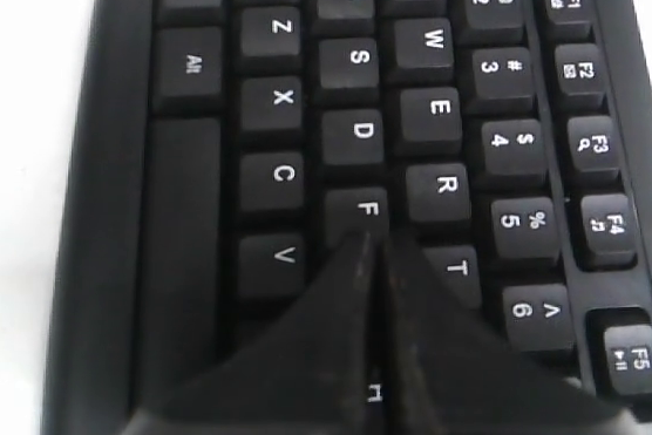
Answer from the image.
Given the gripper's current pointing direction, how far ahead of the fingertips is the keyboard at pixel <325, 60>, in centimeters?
4.0 cm
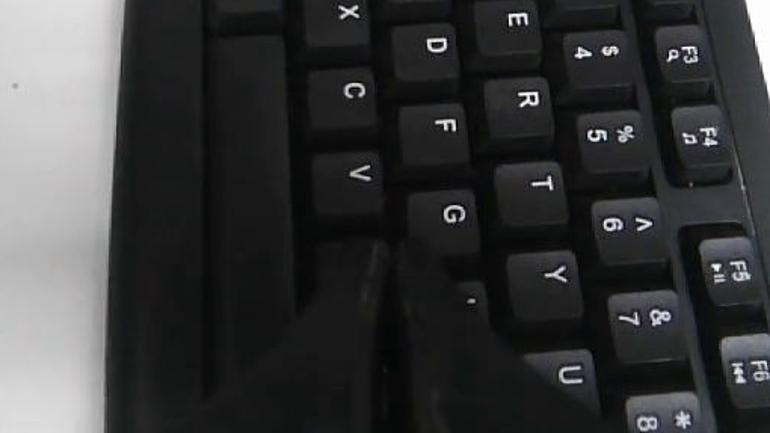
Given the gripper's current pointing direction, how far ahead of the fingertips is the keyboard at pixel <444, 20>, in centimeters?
6.8 cm
